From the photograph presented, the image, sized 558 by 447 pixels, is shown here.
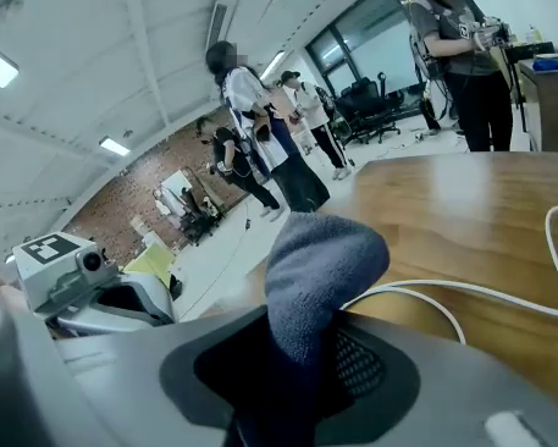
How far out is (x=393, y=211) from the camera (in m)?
0.245

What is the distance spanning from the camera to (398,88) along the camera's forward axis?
2.779 m

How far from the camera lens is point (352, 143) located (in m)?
3.370

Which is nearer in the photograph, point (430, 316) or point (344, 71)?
point (430, 316)

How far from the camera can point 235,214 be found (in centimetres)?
406.6

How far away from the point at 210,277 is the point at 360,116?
3.556 metres

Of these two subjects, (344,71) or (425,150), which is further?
(344,71)

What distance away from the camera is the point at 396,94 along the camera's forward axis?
2.976 meters

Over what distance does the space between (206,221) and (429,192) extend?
4132mm

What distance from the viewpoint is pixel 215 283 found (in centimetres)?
203.3

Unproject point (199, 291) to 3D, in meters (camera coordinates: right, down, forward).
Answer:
(-0.961, 0.814, 2.096)

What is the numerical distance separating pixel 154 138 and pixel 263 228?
3.753 meters

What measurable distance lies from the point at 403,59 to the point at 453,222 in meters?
4.272

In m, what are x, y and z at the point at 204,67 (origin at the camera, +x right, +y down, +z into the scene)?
(-1.501, -2.970, 2.814)

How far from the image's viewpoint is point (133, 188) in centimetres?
378.6

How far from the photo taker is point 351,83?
3.418m

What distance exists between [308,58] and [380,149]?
3385mm

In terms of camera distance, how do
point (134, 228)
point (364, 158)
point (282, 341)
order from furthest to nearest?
point (134, 228) > point (364, 158) > point (282, 341)

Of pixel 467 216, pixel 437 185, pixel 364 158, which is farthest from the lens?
pixel 364 158

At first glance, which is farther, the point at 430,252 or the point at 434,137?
the point at 434,137

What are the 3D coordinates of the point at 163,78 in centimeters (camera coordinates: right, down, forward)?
(-203.3, -242.5, 239.7)

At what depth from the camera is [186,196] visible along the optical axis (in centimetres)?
374.8

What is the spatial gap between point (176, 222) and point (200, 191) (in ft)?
3.084
